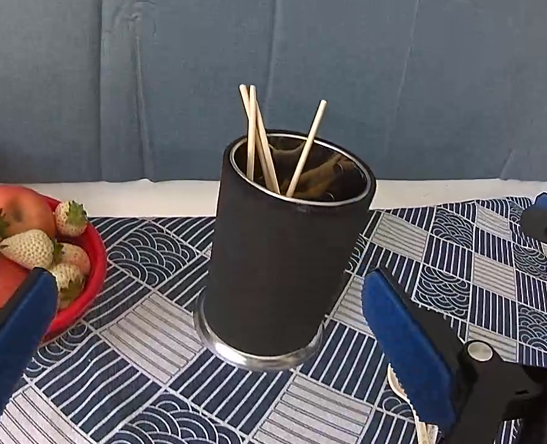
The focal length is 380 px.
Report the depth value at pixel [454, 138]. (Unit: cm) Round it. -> around 58 cm
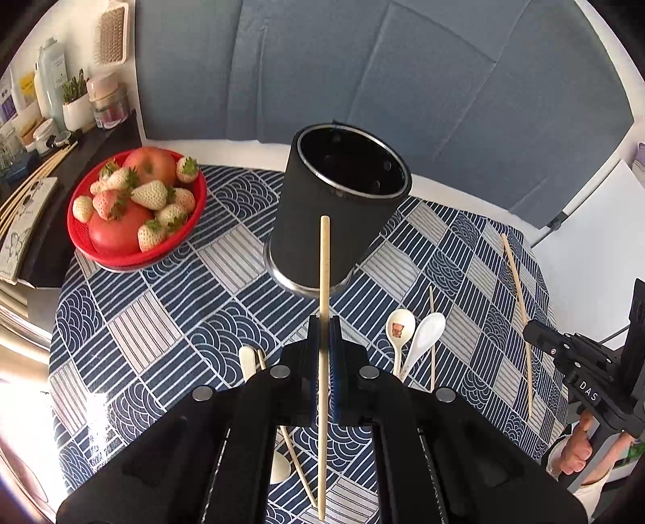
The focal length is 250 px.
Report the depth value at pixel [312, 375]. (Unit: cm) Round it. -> around 8 cm
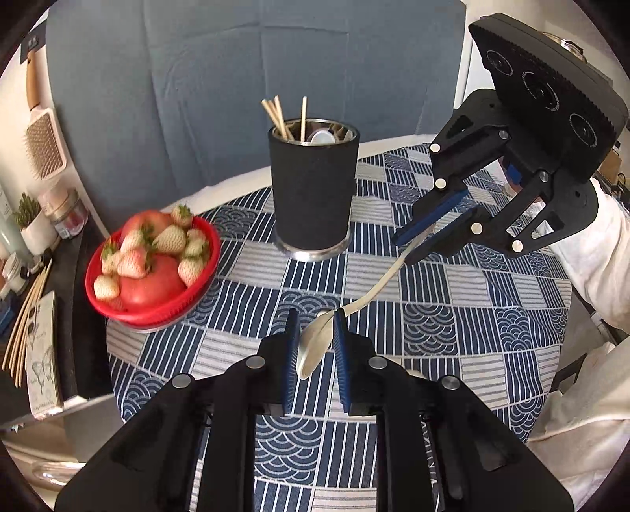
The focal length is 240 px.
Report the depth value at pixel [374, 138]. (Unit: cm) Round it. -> around 62 cm
